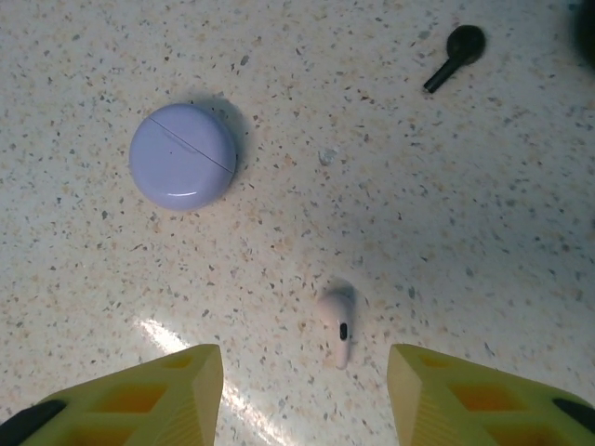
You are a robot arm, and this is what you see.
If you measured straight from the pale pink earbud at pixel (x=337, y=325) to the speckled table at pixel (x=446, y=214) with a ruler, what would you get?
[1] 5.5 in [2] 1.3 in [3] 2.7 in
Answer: 3
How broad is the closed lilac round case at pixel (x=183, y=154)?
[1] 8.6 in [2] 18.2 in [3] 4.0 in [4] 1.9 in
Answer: 4
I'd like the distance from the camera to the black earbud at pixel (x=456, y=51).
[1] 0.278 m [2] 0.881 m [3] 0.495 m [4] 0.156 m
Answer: 4
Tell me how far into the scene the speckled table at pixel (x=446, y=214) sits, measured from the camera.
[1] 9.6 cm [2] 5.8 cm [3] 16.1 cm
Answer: 3
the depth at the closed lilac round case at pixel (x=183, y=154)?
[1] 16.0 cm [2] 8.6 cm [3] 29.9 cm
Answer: 1
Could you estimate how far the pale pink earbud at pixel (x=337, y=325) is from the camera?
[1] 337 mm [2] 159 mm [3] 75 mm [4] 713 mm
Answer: 2
